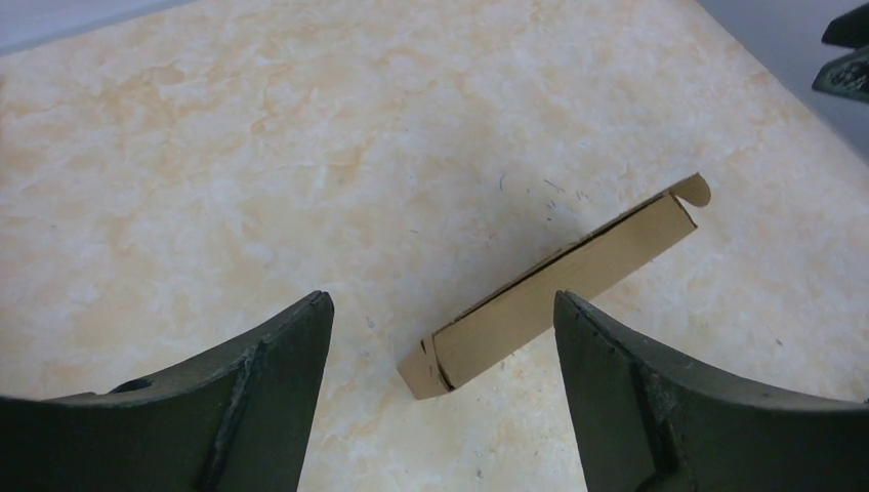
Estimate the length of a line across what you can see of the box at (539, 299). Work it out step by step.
True size ~ 24.8 cm
Edges: (408, 384), (708, 190)
Size in the image = sqrt((708 - 408)**2 + (384 - 190)**2) = 357 px
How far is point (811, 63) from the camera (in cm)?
56.8
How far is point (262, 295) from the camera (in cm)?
35.9
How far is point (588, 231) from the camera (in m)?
0.432
